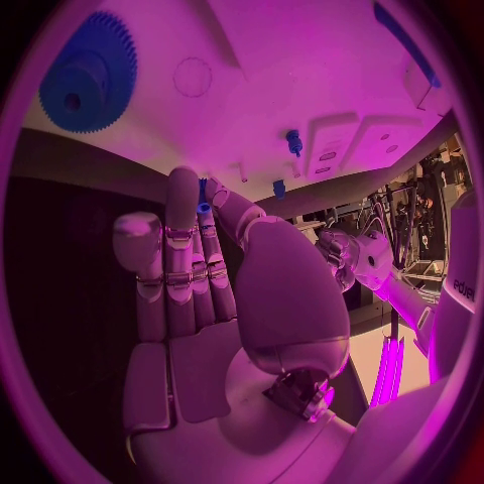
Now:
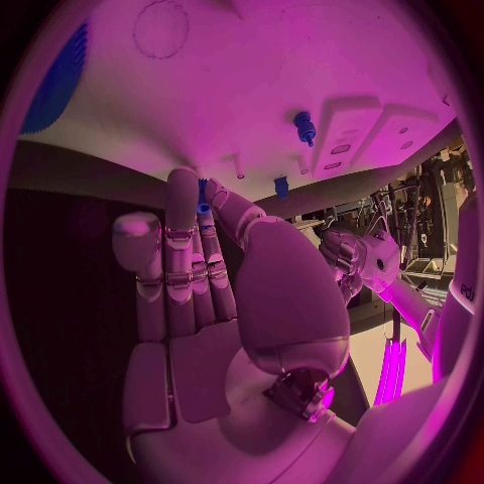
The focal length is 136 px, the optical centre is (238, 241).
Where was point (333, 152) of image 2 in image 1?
[321, 159]
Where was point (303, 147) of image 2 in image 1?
[293, 157]
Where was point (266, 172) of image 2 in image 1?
[265, 176]
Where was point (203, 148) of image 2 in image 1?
[215, 158]
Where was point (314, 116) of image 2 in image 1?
[301, 133]
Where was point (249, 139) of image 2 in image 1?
[251, 151]
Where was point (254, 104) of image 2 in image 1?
[254, 127]
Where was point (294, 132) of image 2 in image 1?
[286, 146]
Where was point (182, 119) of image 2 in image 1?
[201, 137]
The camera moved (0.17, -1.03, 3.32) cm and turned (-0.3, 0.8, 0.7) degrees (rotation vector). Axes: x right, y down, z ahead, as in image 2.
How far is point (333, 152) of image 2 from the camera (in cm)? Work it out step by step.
Same point in image 1: (321, 159)
Lens distortion: too large to triangulate
Depth: about 12.1 cm
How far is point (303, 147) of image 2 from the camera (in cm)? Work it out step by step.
Same point in image 1: (293, 157)
Lens distortion: too large to triangulate
Depth: about 12.5 cm
